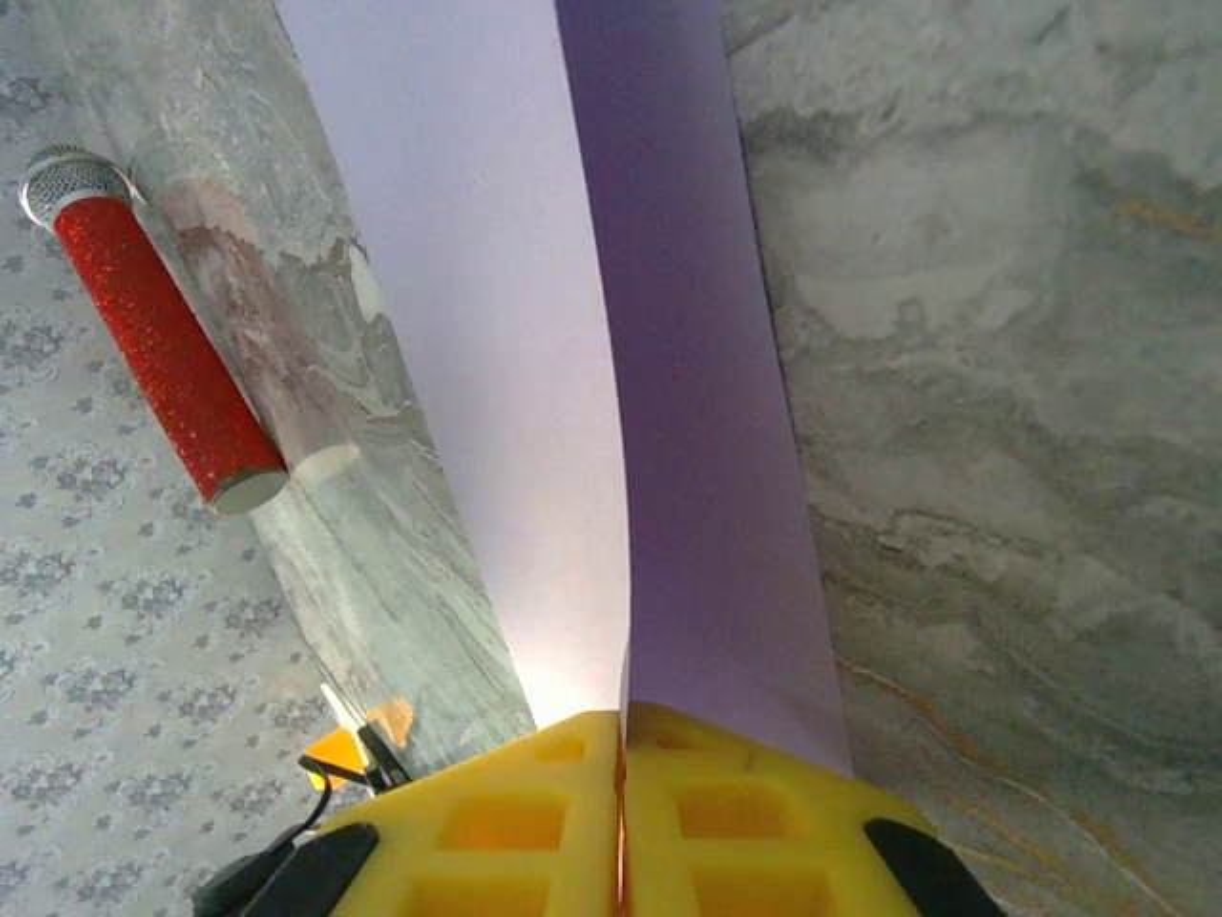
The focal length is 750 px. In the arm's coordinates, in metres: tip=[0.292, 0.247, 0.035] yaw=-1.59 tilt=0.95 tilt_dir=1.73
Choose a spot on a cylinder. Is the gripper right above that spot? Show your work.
Cylinder: pixel (163, 354)
Going straight down, the gripper lands at: (685, 699)
Gap right in the picture: about -0.353 m
Gap up in the picture: about -0.073 m, ignoring height (the point only appears above the landing spot because of the viewpoint)
Picture right, in the arm's axes = (cos(yaw), sin(yaw)) = (cos(-1.59), sin(-1.59)) = (-0.019, -1.000)
Picture up, in the arm's axes = (-sin(yaw), cos(yaw)) = (1.000, -0.019)
Move = gap right * picture right + gap up * picture up = -0.353 * (-0.019, -1.000) + (-0.073) * (1.000, -0.019) = (-0.066, 0.354) m
New position = tip + move = (0.292, 0.247) + (-0.066, 0.354) = (0.226, 0.601) m
Distance to move = sqrt((-0.066)^2 + 0.354^2) = 0.360 m
Lined up (within 0.02 m)? 0.360 >= 0.02, so no
